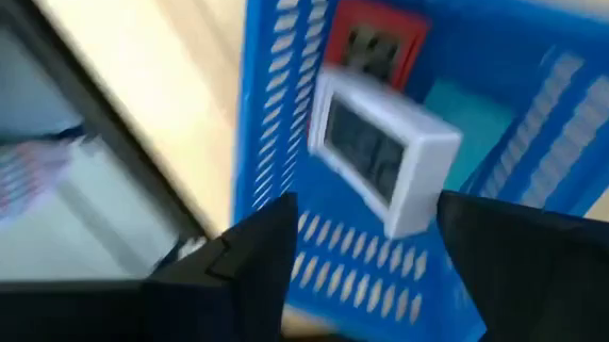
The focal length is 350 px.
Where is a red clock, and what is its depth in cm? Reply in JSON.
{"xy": [377, 36], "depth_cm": 13.7}
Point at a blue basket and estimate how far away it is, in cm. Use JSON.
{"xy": [580, 71], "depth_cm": 11.5}
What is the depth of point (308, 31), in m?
0.130
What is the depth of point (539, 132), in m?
0.130
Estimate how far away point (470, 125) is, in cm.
13.9
